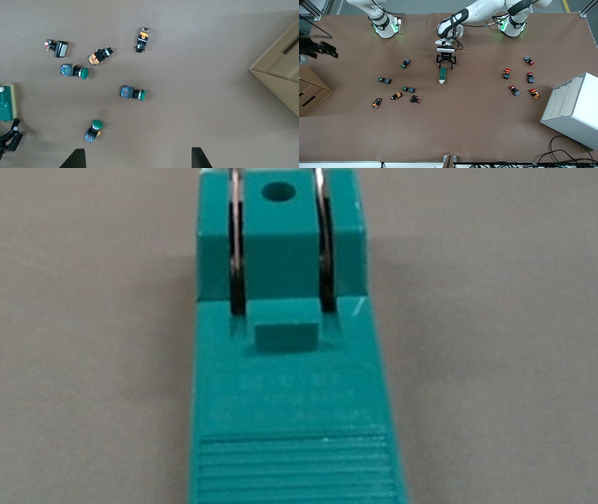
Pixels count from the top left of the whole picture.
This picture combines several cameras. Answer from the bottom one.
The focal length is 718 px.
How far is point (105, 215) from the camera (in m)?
0.26
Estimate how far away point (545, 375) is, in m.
0.20
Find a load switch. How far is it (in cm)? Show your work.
Pixel: (294, 423)
Opposite edges: (195, 360), (380, 360)
Apparent span = 380 − 195 = 185 px
True span ≈ 4.2 cm
Depth = focal length × true span ÷ apparent span = 718 × 4.2 ÷ 185 = 16.3 cm
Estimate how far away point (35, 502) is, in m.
0.17
